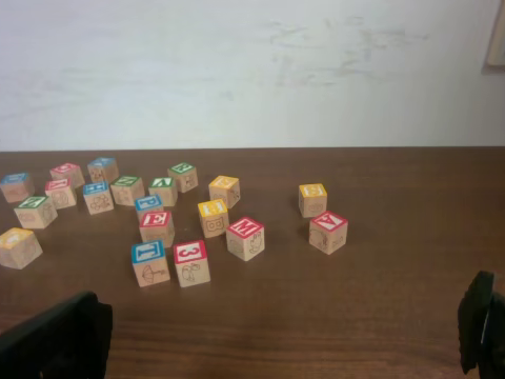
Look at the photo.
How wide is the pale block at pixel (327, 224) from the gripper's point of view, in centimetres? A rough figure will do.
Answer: 4 cm.
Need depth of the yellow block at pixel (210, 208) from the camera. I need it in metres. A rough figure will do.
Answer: 0.40 m.
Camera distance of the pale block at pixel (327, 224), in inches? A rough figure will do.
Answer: 14 in.
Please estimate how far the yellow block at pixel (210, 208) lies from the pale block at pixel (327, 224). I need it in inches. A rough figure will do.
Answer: 5 in.
